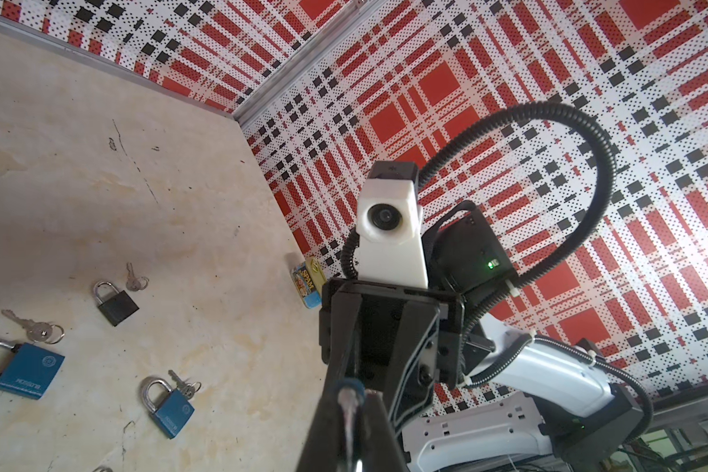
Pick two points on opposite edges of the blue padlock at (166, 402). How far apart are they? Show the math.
Actual size ≈ 6.2 cm
Edges: (141, 391), (192, 413)
Size in the image = √((192 − 141)² + (413 − 391)²) = 56 px
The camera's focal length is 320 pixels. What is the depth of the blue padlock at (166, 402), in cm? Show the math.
Depth = focal length × actual size / size in the image = 320 × 6.2 / 56 = 35.4 cm
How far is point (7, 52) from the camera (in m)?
0.413
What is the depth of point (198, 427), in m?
0.393
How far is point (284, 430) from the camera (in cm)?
50.0
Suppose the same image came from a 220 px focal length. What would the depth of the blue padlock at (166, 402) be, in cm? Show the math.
Depth = focal length × actual size / size in the image = 220 × 6.2 / 56 = 24.4 cm
